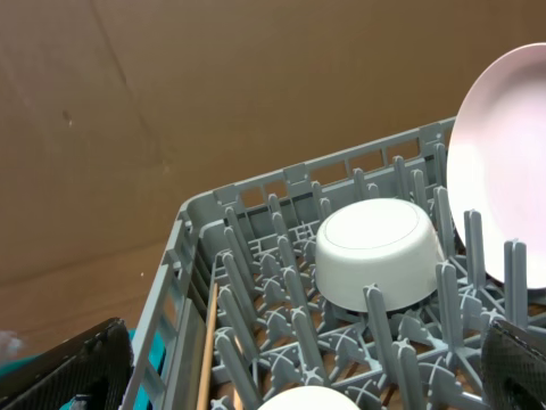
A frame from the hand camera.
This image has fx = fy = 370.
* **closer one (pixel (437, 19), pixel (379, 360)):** pixel (379, 360)
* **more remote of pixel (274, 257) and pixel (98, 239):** pixel (98, 239)
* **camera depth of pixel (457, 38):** 0.525 m
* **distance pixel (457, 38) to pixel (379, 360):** 0.487 m
